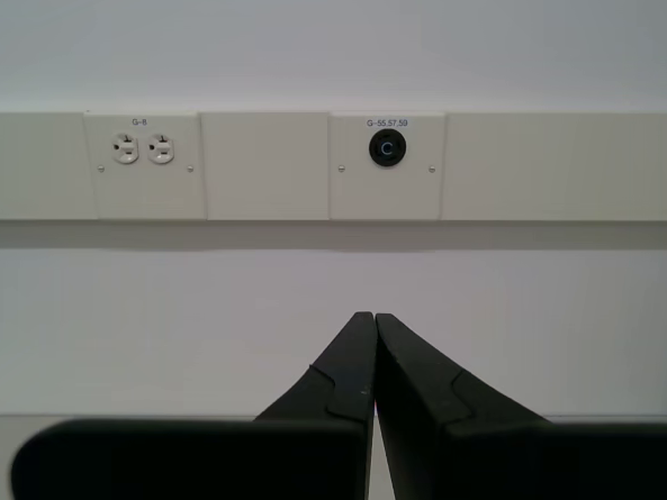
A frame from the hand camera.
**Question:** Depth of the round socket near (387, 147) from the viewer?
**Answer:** 472mm.

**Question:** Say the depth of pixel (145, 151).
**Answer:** 470mm.

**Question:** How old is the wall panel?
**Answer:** Can't tell from the photo.

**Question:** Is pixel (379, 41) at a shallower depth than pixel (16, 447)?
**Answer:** Yes.

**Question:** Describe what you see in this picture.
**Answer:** A black gripper points towards a pale wall with a horizontal raceway that holds electrical outlets on two labelled plates.

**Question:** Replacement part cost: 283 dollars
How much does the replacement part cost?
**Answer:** The replacement part costs 283 dollars.

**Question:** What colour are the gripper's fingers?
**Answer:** Black.

